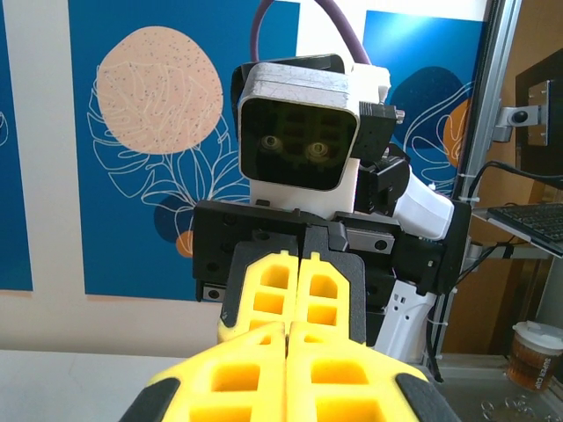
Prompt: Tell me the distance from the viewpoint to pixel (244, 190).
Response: roughly 71.0 cm

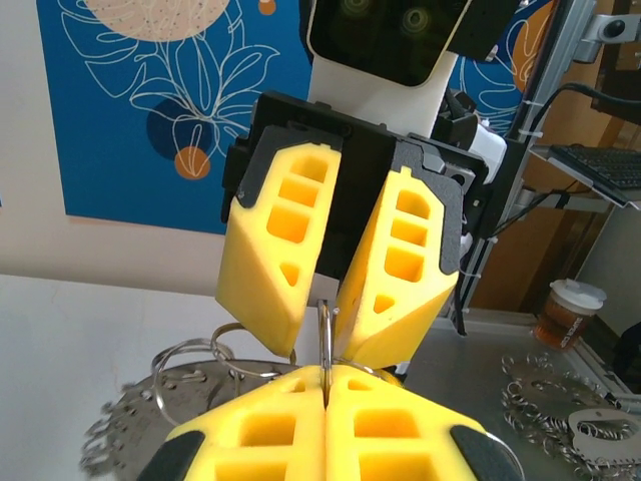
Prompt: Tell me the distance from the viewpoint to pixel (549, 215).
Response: roughly 99.4 cm

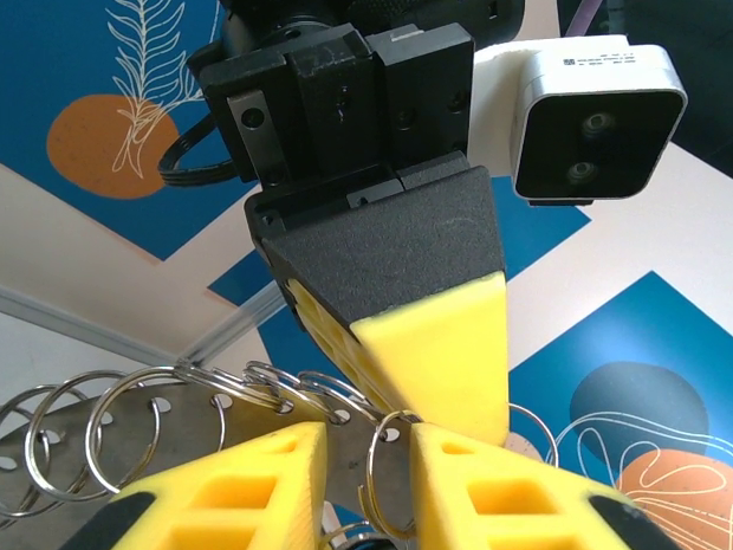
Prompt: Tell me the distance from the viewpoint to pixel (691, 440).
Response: roughly 58.6 cm

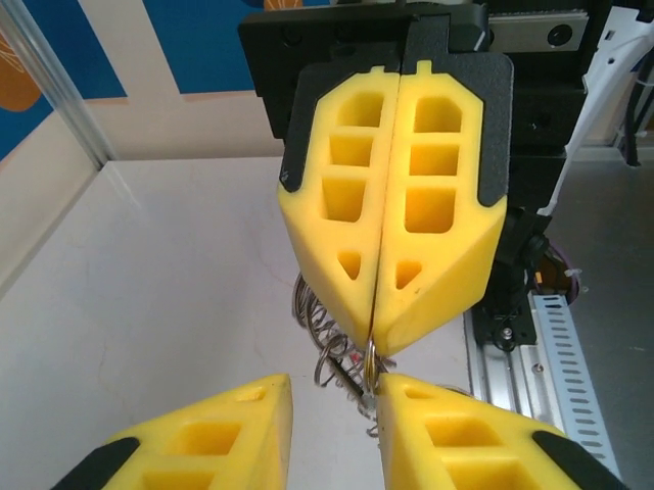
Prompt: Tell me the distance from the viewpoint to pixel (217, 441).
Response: roughly 7.3 cm

